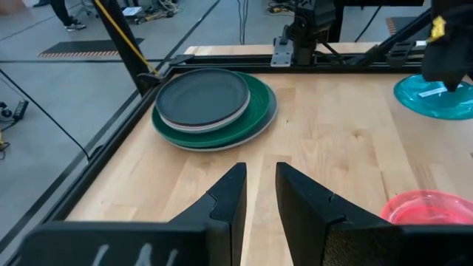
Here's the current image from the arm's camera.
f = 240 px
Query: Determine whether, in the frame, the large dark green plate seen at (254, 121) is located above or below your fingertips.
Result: Above.
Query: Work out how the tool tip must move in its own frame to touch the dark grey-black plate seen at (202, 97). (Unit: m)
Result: 0.090 meters to the left, 0.046 meters down, 0.425 meters forward.
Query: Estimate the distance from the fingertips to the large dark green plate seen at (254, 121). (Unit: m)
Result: 0.366 meters.
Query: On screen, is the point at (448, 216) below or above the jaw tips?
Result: Below.
